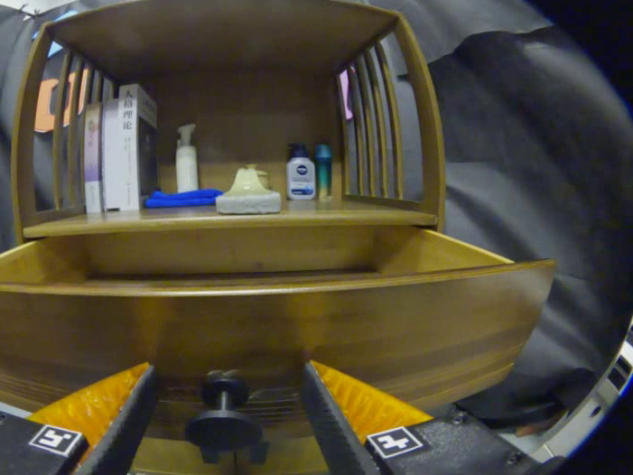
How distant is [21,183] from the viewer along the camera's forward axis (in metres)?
0.21

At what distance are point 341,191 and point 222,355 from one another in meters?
0.60

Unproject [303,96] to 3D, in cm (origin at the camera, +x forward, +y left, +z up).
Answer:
(62.4, 0.6, 38.8)

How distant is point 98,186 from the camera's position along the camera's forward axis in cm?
39.7

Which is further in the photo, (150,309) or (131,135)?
(131,135)

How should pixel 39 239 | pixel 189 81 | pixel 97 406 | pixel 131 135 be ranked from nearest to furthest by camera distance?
pixel 97 406, pixel 39 239, pixel 131 135, pixel 189 81

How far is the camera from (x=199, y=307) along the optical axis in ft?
0.40

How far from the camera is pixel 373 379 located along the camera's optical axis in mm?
162

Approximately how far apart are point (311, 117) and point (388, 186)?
0.29m

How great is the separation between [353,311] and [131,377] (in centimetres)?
11.8

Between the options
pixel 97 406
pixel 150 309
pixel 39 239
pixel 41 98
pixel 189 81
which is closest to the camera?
pixel 97 406

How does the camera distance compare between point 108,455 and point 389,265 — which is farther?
point 389,265

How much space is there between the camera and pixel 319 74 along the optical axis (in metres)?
0.62

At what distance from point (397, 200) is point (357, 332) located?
0.34 m

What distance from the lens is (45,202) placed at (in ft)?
2.38

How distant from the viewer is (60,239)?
0.27 m

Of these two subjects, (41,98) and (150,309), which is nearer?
(150,309)

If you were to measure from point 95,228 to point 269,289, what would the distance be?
254mm

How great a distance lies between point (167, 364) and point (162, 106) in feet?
2.14

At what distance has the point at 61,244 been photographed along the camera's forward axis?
0.27 metres

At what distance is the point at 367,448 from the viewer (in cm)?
6.7

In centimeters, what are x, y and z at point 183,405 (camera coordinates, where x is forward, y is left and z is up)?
(12.9, 7.0, -11.4)

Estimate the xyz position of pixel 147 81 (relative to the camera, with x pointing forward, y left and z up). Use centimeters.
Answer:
(50.9, 36.2, 44.4)
